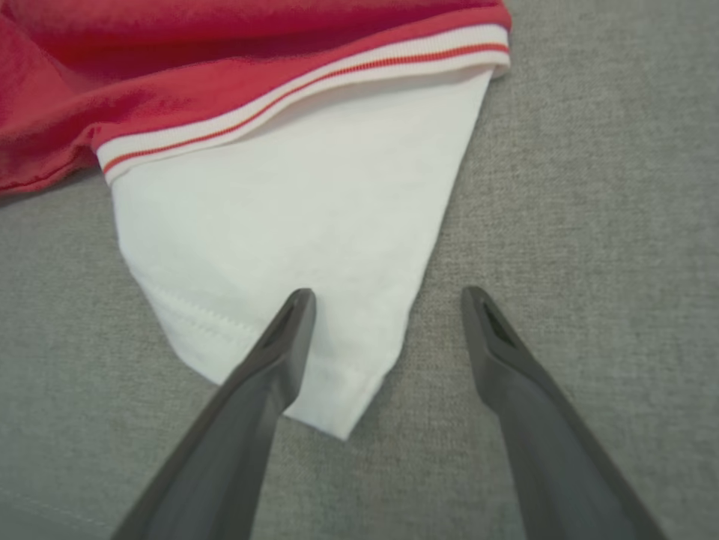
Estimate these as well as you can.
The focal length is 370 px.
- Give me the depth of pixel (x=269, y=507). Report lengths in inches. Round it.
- around 4 in
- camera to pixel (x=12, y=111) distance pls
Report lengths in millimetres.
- around 230 mm
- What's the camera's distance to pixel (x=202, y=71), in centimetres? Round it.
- around 16 cm
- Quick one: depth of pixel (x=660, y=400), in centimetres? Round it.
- around 8 cm
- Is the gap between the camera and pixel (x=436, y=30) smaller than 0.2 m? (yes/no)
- yes
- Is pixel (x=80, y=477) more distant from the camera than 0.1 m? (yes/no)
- yes
